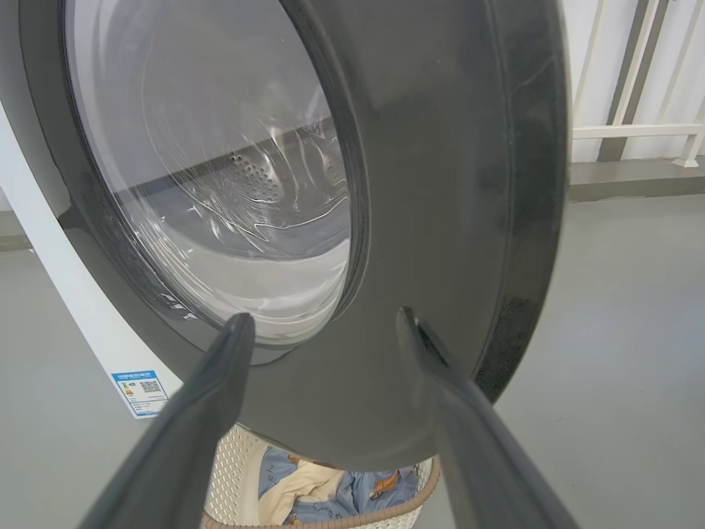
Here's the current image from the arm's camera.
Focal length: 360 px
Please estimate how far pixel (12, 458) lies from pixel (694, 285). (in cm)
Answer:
Around 140.7 cm.
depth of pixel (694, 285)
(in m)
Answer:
Pixel (694, 285) sits about 0.861 m away.
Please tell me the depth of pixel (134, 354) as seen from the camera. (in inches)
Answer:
Somewhere near 19.4 in.
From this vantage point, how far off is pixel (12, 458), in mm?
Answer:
535 mm from the camera.
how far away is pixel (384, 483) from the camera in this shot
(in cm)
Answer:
I'd say 44.1 cm.
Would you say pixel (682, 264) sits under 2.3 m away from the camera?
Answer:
Yes.
